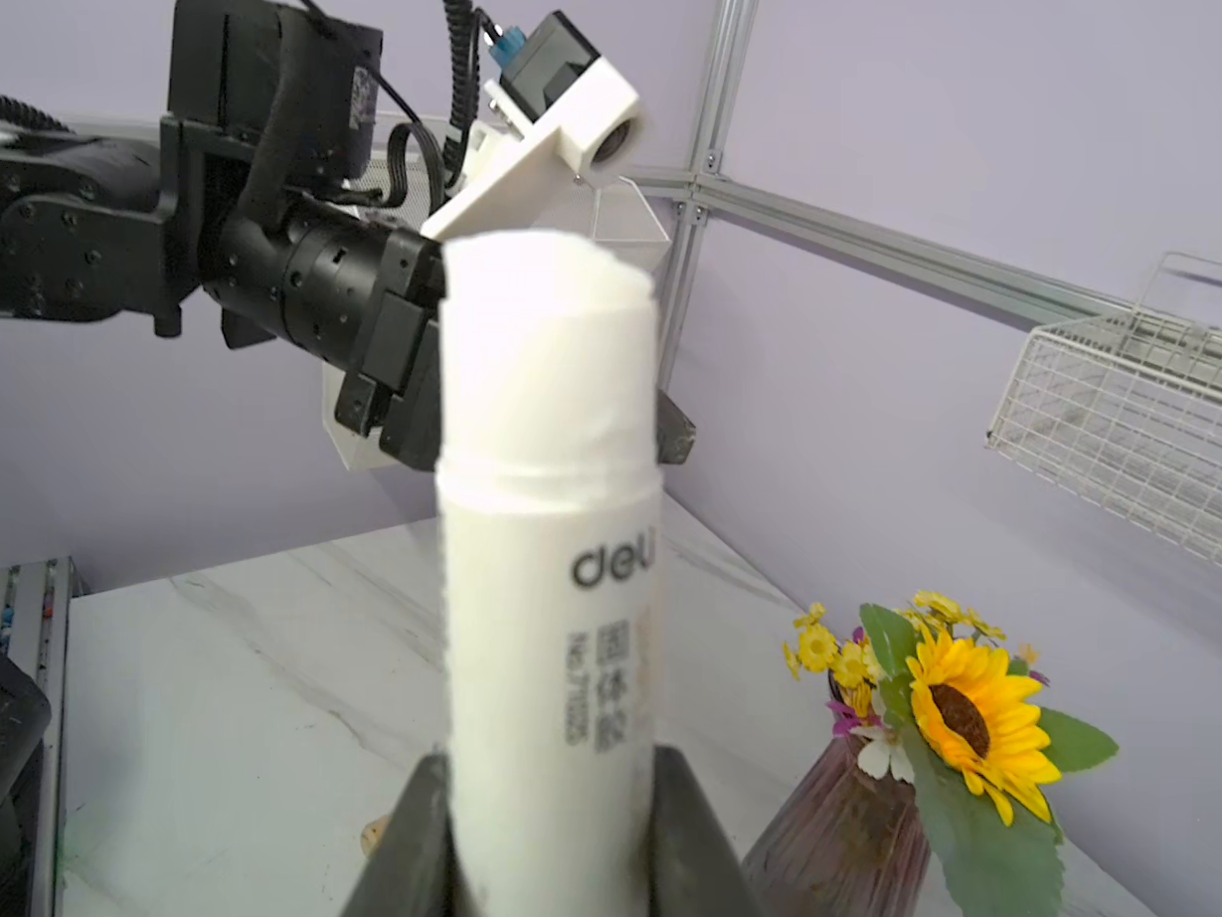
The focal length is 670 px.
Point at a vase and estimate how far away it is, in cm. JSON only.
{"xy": [837, 861], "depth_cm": 39.7}
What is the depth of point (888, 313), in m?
0.68
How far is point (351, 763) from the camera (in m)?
0.54
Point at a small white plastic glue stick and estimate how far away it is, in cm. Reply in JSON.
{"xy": [546, 472], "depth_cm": 6.3}
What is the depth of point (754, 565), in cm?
87.0
